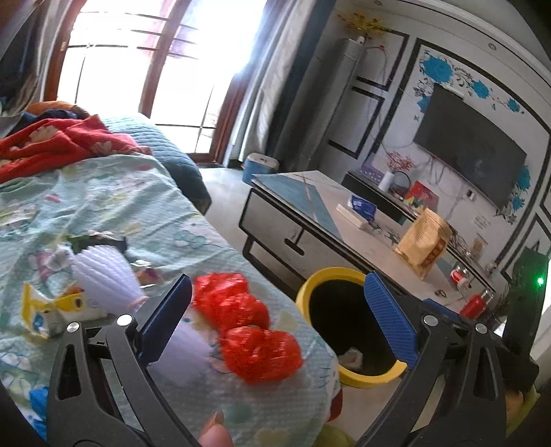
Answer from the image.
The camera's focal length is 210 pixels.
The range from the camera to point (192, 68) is 4 ft.
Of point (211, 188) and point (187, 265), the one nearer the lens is point (187, 265).
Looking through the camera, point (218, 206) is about 5 ft away.
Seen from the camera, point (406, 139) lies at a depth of 6 ft.
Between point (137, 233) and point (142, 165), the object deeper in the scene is point (142, 165).
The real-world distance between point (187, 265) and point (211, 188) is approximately 5 ft.
